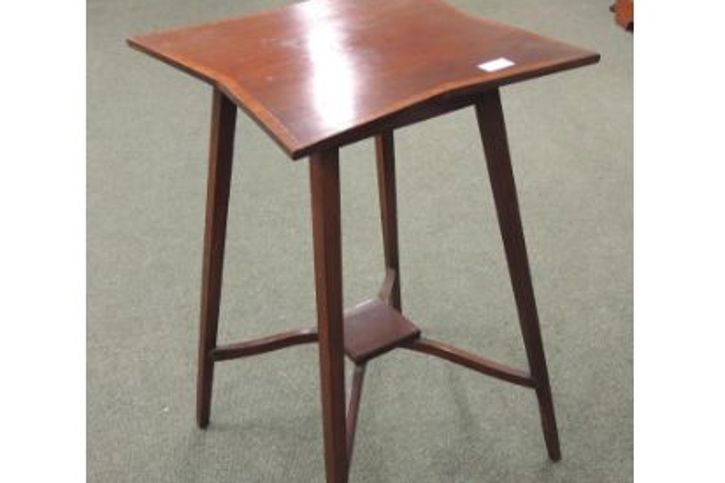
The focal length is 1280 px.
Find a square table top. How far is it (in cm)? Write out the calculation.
Position in the image: (357, 62)
Edges: (132, 44), (592, 51)
Span in pixels = sqrt((592 - 132)**2 + (51 - 44)**2) = 460 px
Actual span ~ 60.4 cm
Distance from the camera = focal length * actual span / span in pixels = 1280 * 60.4 / 460 = 168.1 cm
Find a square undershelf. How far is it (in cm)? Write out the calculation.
Position in the image: (374, 331)
Edges: (344, 336), (413, 324)
Span in pixels = sqrt((413 - 344)**2 + (336 - 324)**2) = 70 px
Actual span ~ 10.9 cm
Distance from the camera = focal length * actual span / span in pixels = 1280 * 10.9 / 70 = 199.3 cm
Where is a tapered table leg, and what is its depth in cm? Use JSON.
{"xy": [332, 357], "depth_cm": 169.0}
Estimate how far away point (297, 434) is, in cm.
216.9
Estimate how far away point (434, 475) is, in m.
2.070
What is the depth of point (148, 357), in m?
2.358
